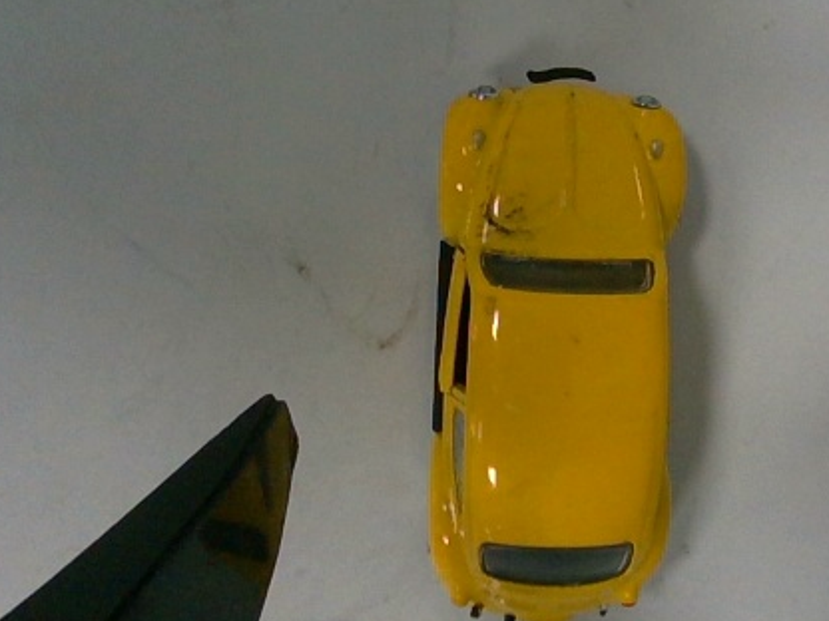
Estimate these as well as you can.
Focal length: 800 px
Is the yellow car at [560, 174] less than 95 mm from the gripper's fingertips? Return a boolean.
true
